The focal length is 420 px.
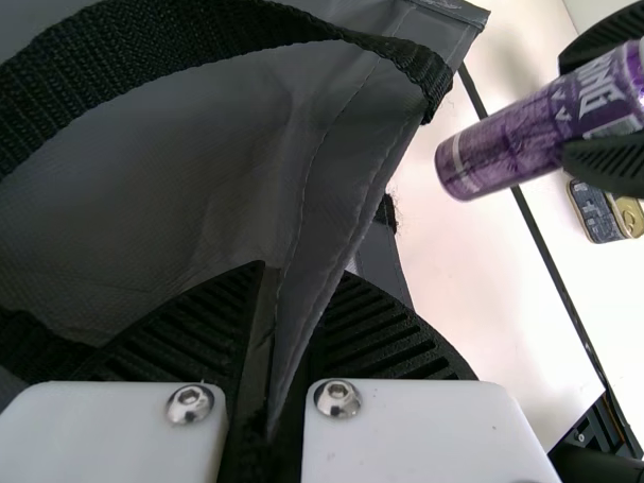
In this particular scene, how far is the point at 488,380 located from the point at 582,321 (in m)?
0.186

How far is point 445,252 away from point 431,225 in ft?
0.100

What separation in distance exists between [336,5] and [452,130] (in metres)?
0.247

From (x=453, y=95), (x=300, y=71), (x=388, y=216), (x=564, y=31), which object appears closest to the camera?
(x=300, y=71)

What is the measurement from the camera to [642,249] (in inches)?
23.95

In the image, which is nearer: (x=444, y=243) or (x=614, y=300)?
(x=444, y=243)

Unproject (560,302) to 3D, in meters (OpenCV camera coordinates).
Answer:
(0.284, 0.072, 0.492)

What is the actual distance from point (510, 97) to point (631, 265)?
30.0 cm

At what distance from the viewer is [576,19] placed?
25.61 inches

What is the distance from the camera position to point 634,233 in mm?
514

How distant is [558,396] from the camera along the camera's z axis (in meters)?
0.456

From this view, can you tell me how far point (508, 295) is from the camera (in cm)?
45.1

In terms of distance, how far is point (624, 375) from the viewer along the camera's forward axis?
52.4 cm

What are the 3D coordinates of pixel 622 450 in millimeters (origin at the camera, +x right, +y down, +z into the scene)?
(357, 248, 493)

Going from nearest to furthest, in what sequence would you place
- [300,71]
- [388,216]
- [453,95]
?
1. [300,71]
2. [388,216]
3. [453,95]

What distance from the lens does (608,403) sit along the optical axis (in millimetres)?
497

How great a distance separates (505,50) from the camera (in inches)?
21.63

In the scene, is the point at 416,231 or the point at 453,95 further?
the point at 453,95

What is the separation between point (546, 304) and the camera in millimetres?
479

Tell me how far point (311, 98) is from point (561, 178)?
0.454 metres

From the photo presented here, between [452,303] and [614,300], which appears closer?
[452,303]

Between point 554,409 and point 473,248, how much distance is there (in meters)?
0.197

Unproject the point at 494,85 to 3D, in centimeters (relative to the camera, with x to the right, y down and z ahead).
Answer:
(21.9, -19.8, 52.1)
